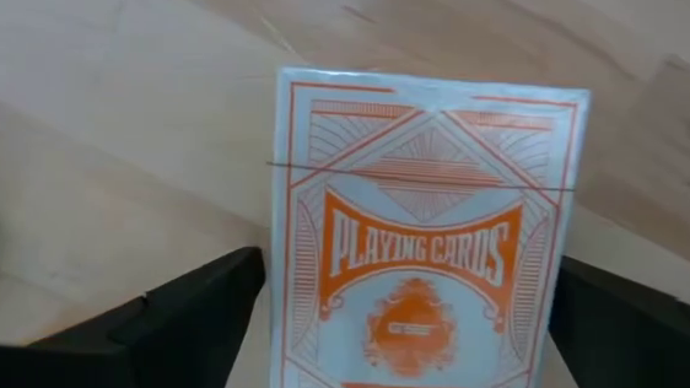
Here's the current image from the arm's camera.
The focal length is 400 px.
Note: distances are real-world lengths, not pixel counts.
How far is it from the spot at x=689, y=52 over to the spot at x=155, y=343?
The estimated distance from the spot at x=155, y=343 to the spot at x=689, y=52 is 131 mm.
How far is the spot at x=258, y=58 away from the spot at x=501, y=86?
The vector from the spot at x=258, y=58 to the spot at x=501, y=86 has a length of 55 mm.
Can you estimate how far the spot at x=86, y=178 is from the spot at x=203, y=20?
The straight-line distance between the spot at x=203, y=20 and the spot at x=86, y=178 is 49 mm.
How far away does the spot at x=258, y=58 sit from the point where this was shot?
The depth at the spot at x=258, y=58 is 95 mm.
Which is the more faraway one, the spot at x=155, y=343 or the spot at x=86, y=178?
Seen from the camera, of the spot at x=155, y=343 and the spot at x=86, y=178 the further one is the spot at x=86, y=178.
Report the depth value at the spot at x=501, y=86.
The camera is separated from the spot at x=501, y=86 by 77 mm.
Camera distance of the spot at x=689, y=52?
The distance between the lens and the spot at x=689, y=52 is 93 mm.
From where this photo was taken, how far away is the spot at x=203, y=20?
The estimated depth of the spot at x=203, y=20 from the camera is 93 mm.
